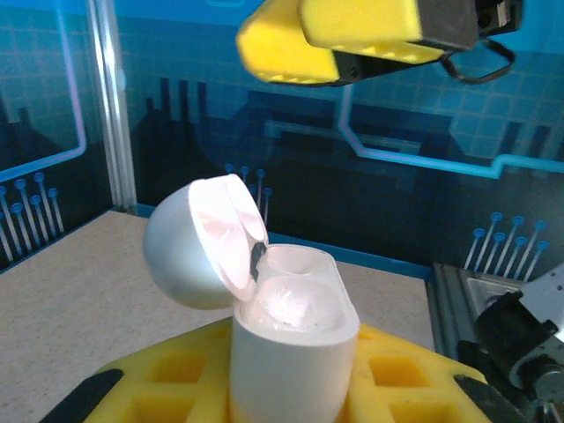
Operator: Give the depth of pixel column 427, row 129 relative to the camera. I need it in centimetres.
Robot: 60.3
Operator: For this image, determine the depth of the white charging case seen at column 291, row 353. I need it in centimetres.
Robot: 4.8
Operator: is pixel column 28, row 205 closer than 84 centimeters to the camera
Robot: Yes
